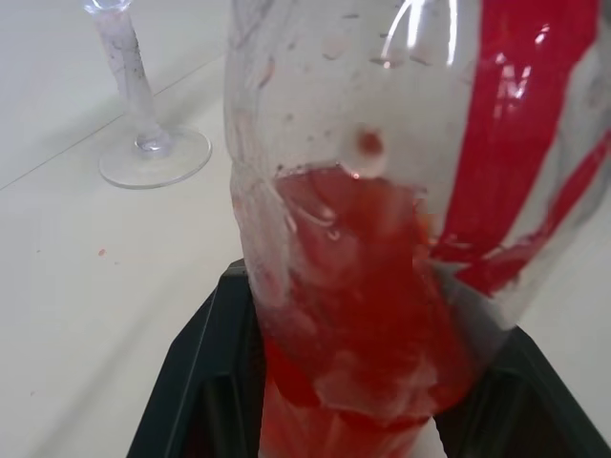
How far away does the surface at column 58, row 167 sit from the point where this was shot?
24.4 centimetres
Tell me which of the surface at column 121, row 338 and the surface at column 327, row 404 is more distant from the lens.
the surface at column 121, row 338
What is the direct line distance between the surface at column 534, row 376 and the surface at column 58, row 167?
27.8 centimetres
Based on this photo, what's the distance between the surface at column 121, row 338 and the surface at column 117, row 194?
10.3 centimetres
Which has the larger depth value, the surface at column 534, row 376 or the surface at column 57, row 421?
the surface at column 57, row 421
